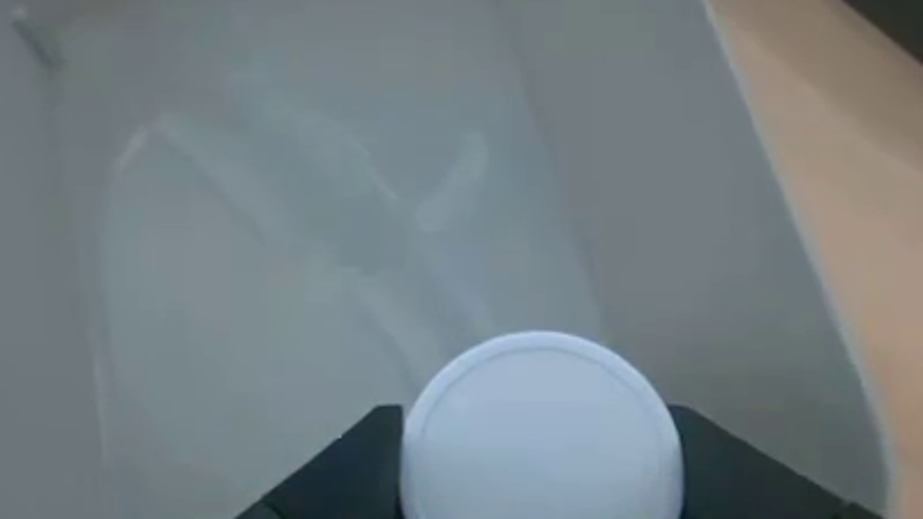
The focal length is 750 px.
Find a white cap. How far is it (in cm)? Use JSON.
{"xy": [541, 462], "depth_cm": 9.3}
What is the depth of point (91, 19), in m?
0.20
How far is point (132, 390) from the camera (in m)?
0.18
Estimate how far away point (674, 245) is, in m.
0.15
